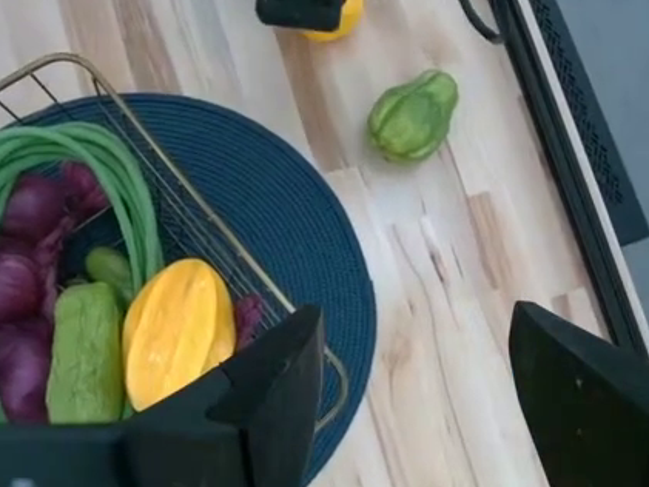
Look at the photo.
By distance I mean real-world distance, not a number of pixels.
I'd like to know the distance between the point at x=591, y=481 and the point at x=242, y=423. Answer in a sentence. The vector from the point at x=591, y=481 to the point at x=242, y=423 has a length of 0.053 metres.
What distance separates the point at x=20, y=244 from the camera? Answer in a sentence. The estimated depth of the point at x=20, y=244 from the camera is 0.361 metres.
Work out whether the point at x=304, y=358 or the point at x=242, y=423 is the more distant one. Answer in a sentence. Given the point at x=304, y=358 and the point at x=242, y=423, the farther one from the lens is the point at x=304, y=358.
How far off is the point at x=591, y=481 from whoever took this picture? Answer in a sentence. The estimated depth of the point at x=591, y=481 from the camera is 0.072 metres.
How far back from the lens is the point at x=349, y=196? Answer in a sentence. The distance from the camera to the point at x=349, y=196 is 0.461 metres.
What's the z-distance of the point at x=628, y=455 from the camera? Answer in a sentence. The point at x=628, y=455 lies at roughly 0.063 metres from the camera.
